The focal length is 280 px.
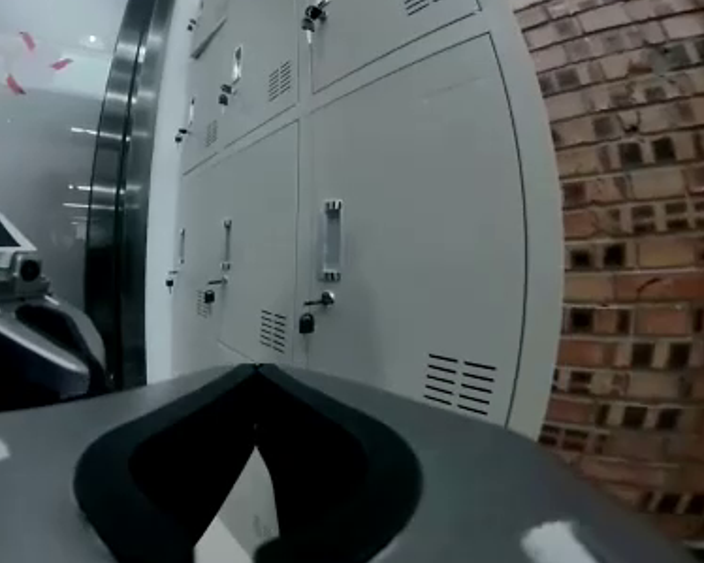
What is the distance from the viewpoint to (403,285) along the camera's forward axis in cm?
33.0

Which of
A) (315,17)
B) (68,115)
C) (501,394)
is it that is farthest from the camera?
(68,115)

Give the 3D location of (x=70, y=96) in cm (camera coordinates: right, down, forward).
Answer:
(-93.0, -62.6, 52.6)

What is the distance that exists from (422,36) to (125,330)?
42.15 inches

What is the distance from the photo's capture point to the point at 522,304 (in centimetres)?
26.0

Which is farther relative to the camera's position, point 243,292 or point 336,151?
point 243,292

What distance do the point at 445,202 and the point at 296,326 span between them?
0.895 feet

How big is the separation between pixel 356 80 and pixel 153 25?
3.599 ft

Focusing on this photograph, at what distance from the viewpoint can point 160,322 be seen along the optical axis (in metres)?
0.794

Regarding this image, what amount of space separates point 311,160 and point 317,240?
126 millimetres

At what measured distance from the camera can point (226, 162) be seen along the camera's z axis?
22.56 inches

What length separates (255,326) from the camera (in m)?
0.507

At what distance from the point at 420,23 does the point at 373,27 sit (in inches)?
3.04

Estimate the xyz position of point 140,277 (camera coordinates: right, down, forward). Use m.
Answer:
(-0.685, 0.008, 0.765)

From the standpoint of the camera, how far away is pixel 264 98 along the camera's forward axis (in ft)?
1.581

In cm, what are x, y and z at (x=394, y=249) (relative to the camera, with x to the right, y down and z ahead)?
(4.9, -3.6, 33.6)

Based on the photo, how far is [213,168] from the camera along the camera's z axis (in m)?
0.619

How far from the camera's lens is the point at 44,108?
18.33 inches

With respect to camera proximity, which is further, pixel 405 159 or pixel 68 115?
pixel 68 115

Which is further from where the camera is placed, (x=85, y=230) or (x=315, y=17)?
(x=85, y=230)

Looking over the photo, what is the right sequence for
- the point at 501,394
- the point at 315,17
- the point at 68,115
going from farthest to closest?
the point at 68,115 → the point at 315,17 → the point at 501,394

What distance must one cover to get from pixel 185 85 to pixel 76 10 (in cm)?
61.5

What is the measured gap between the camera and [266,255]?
48.2 centimetres
